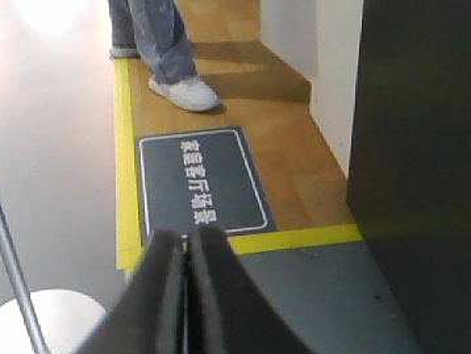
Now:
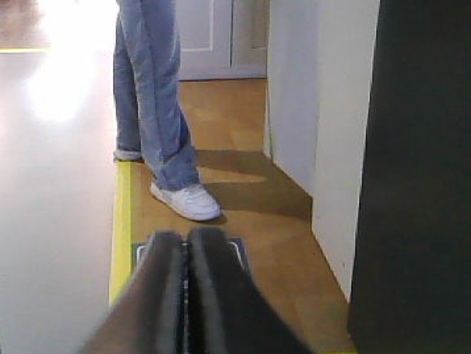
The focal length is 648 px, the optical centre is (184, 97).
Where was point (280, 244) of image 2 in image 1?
[280, 129]
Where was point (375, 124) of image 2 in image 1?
[371, 1]
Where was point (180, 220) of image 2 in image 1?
[180, 112]
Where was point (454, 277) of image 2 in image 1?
[450, 146]
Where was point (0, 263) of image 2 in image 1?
[6, 164]
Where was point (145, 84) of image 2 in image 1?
out of view
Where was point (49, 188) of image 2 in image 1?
[48, 89]
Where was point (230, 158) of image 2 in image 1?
[227, 49]
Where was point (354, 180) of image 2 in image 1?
[351, 62]
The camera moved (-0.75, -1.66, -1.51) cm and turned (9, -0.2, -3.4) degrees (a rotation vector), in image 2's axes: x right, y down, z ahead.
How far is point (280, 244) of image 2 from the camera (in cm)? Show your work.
In image 1: (280, 129)
Lens distortion: small
Corrected for the turn = (280, 129) rotated by (-9, 0.2, 3.4) degrees = (279, 239)
Parallax in y = 239 - 244 = -5 px, too small to triangulate
Estimated depth ~ 180.7 cm
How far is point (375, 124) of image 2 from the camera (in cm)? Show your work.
In image 1: (371, 1)
Lens distortion: small
Corrected for the turn = (371, 1) rotated by (-9, 0.2, 3.4) degrees = (374, 115)
Parallax in y = 115 - 124 = -9 px, too small to triangulate
Estimated depth ~ 122.2 cm
